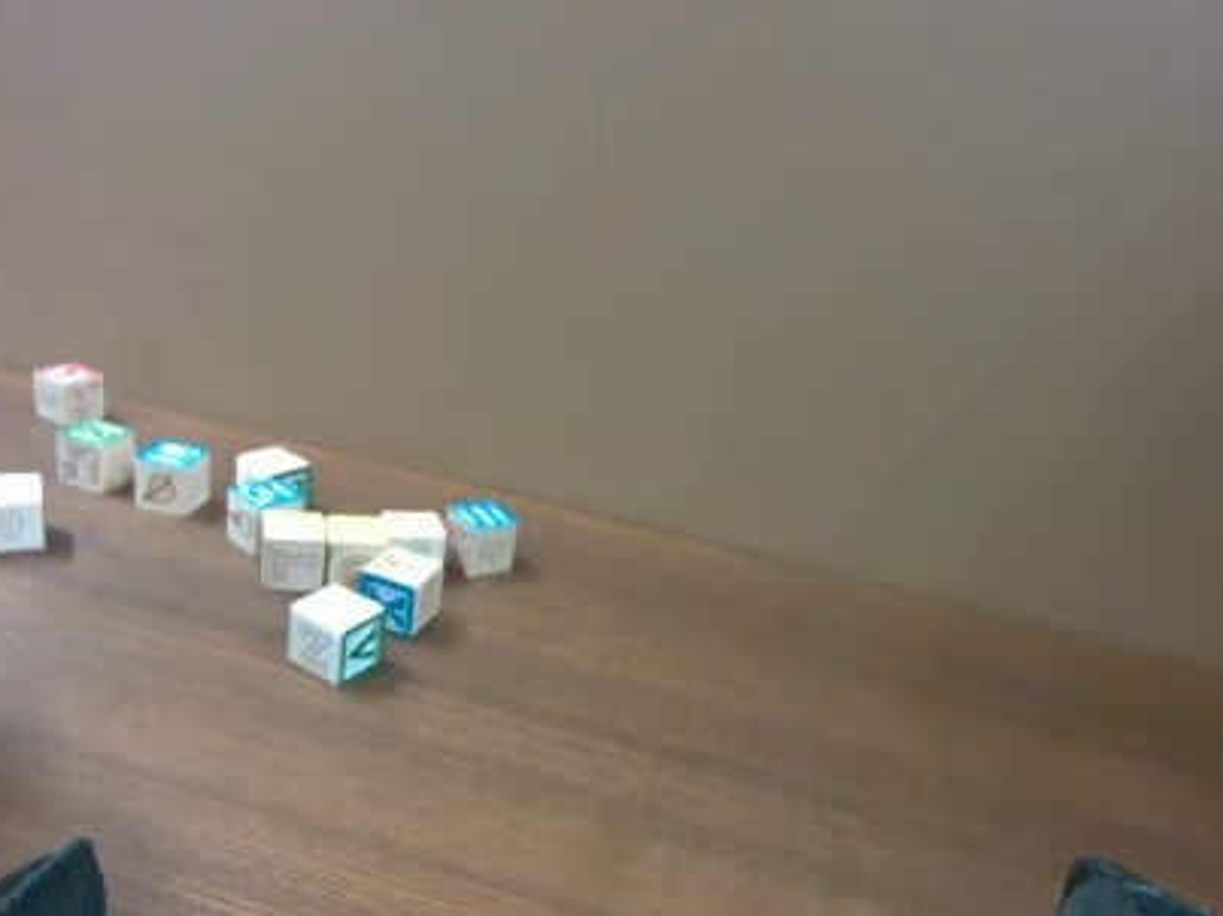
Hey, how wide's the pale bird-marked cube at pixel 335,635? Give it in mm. roughly 41 millimeters
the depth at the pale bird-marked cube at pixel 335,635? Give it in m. About 0.419 meters from the camera.
